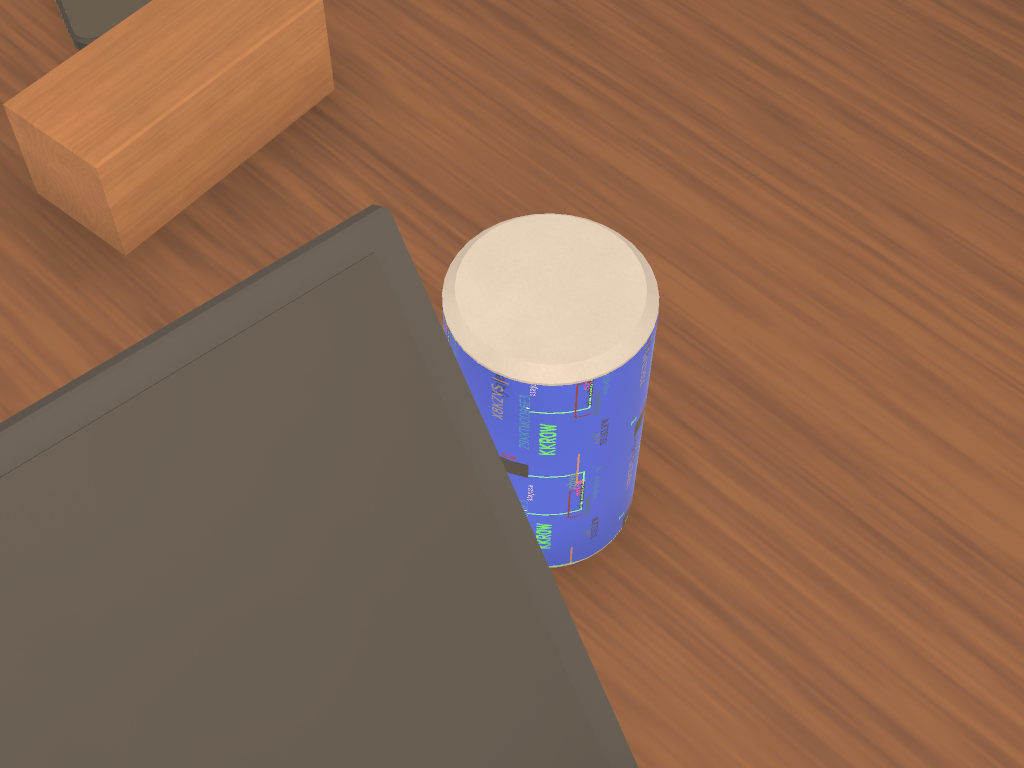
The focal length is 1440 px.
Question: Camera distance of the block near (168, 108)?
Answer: Approximately 57.4 cm

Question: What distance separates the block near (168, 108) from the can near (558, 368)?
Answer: Approximately 24.0 cm

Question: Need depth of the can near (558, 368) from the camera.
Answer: Approximately 41.9 cm

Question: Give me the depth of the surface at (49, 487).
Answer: Approximately 34.2 cm

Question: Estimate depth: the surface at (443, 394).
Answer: Approximately 39.5 cm

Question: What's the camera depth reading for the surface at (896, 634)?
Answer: Approximately 50.3 cm

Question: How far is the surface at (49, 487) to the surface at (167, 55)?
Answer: Approximately 29.8 cm

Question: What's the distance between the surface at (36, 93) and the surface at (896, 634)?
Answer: Approximately 39.1 cm

